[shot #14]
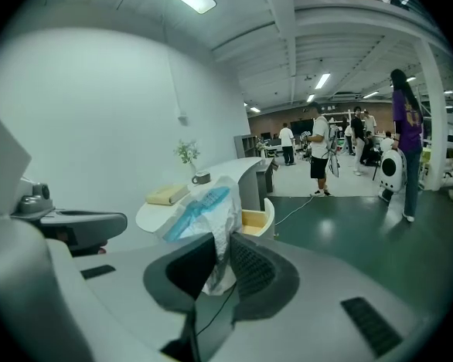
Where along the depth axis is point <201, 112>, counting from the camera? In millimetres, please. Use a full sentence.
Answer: The image puts point <201, 112> at a depth of 1194 mm.
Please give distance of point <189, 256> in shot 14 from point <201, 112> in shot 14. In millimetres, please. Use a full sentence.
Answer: distance from point <189, 256> in shot 14 to point <201, 112> in shot 14 is roughly 1417 mm
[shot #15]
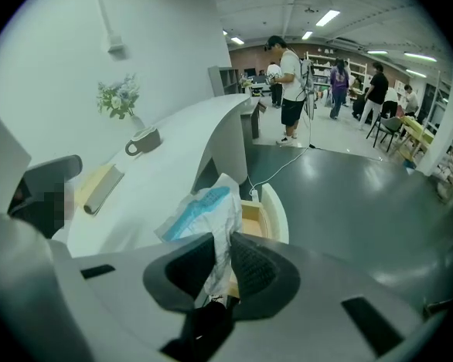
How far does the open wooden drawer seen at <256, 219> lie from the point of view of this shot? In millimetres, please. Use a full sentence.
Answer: The distance between the lens and the open wooden drawer seen at <256, 219> is 363 mm.
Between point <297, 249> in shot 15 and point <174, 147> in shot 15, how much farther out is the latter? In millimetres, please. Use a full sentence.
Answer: Point <174, 147> in shot 15 is farther from the camera than point <297, 249> in shot 15 by 270 mm.
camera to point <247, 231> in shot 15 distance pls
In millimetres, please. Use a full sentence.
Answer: Seen from the camera, point <247, 231> in shot 15 lies at a depth of 354 mm.
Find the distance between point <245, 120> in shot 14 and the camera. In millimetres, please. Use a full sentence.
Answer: The estimated depth of point <245, 120> in shot 14 from the camera is 2331 mm.
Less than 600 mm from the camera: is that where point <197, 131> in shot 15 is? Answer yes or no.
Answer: Yes.
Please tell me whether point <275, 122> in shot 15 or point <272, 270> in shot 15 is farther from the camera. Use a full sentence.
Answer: Of point <275, 122> in shot 15 and point <272, 270> in shot 15, the one farther from the camera is point <275, 122> in shot 15.
